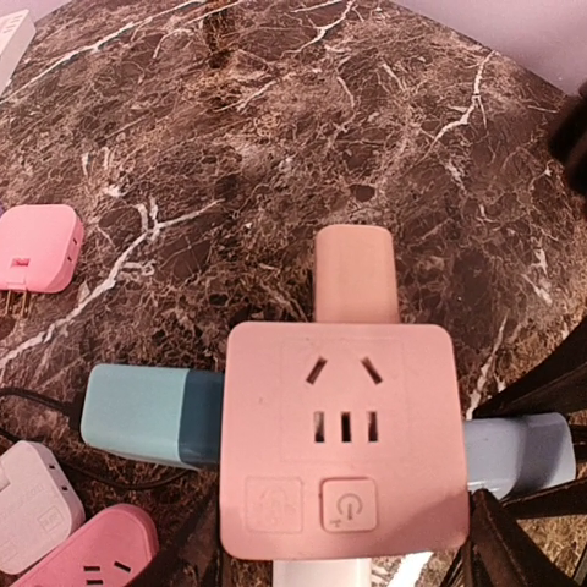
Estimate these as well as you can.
With a dark bar growing down from the image's top, would the teal plug at pixel (149, 415) stay uncovered longer than the pink square adapter at pixel (32, 253)?
Answer:
yes
To drag a cursor across this photo from the teal plug at pixel (149, 415) to the pink square adapter at pixel (32, 253), which way would you move the mouse, left or right?
Answer:
left
In standard image pixel coordinates, would the check x(the pink square adapter at pixel (32, 253)) > x(the teal plug at pixel (149, 415)) pass?
Answer:
no
If a photographer sorted just the teal plug at pixel (149, 415) and the pink square adapter at pixel (32, 253) into near and far layers, would the teal plug at pixel (149, 415) go in the background or the foreground?
Answer:
the foreground
